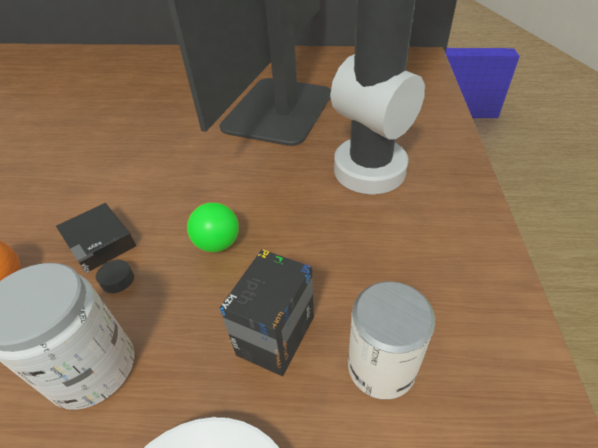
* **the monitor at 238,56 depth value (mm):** 610
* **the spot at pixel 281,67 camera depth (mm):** 719
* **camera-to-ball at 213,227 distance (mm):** 519
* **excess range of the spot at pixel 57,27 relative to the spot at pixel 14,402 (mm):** 628
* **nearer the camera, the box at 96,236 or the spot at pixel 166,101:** box at 96,236
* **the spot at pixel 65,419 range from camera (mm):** 420
